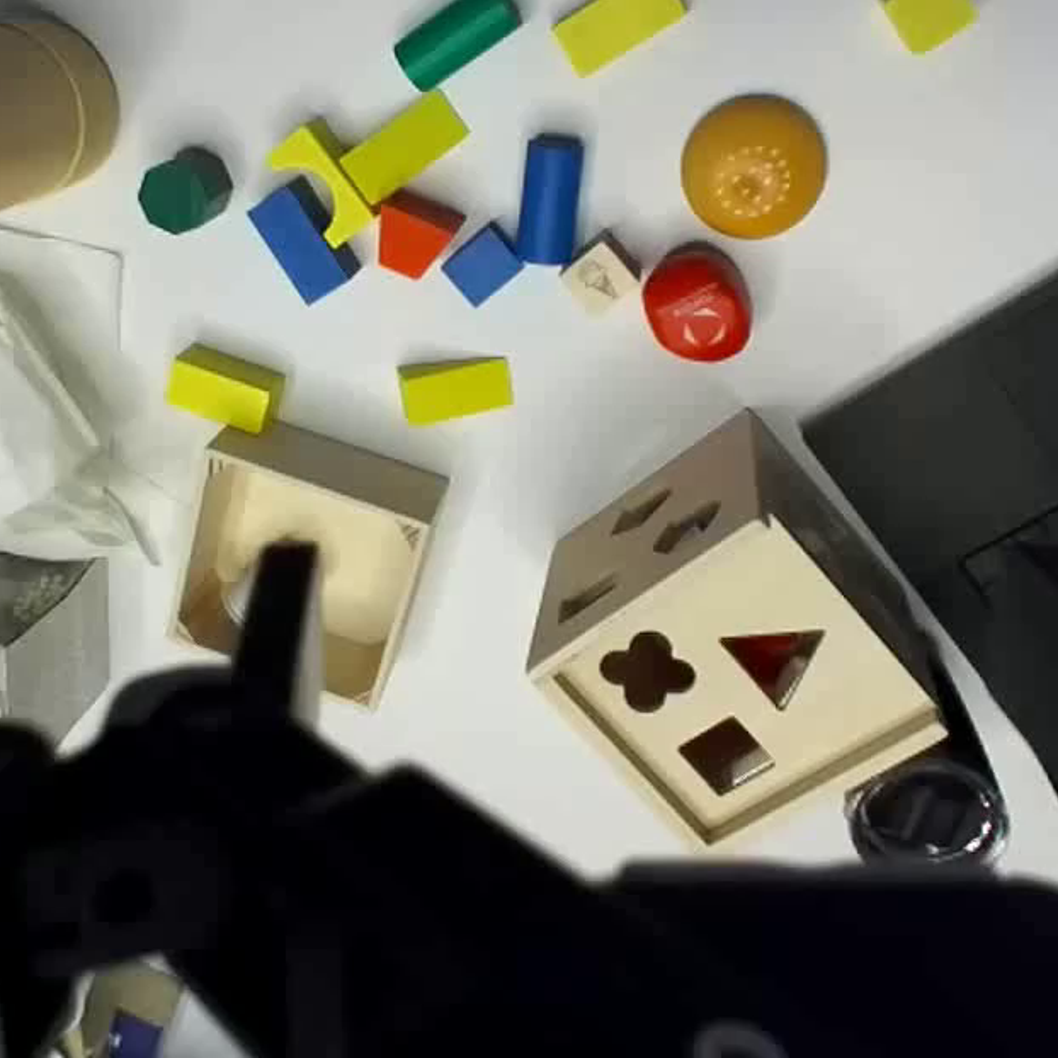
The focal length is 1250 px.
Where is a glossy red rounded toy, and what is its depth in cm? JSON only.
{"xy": [698, 305], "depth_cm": 62.5}
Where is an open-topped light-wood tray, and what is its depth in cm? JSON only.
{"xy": [341, 468], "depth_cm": 70.7}
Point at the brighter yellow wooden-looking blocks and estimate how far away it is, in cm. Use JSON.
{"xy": [621, 17], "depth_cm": 59.9}
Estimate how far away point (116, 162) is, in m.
0.69
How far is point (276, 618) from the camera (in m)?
0.14
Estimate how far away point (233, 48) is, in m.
0.66
